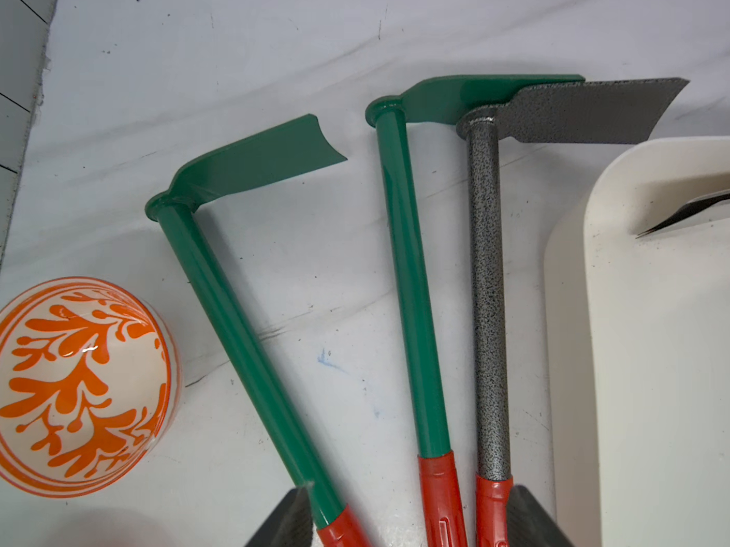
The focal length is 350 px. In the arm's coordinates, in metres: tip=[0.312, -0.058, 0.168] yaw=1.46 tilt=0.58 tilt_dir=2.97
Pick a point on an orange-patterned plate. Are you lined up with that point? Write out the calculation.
Orange-patterned plate: pixel (73, 385)
Spot straight below the gripper: (384, 406)
Error right in the picture ≈ -0.203 m
Error up in the picture ≈ 0.017 m
Picture right, in the arm's axes = (cos(yaw), sin(yaw)) = (cos(1.46), sin(1.46)) = (0.111, 0.994)
Picture up, in the arm's axes = (-sin(yaw), cos(yaw)) = (-0.994, 0.111)
Move = error right * picture right + error up * picture up = -0.203 * (0.111, 0.994) + 0.017 * (-0.994, 0.111) = (-0.039, -0.200) m
Goal = tip + move = (0.312, -0.058) + (-0.039, -0.200) = (0.273, -0.258) m
Distance to move = sqrt((-0.039)^2 + (-0.200)^2) = 0.204 m
Lined up (within 0.02 m)? 0.204 >= 0.02, so no
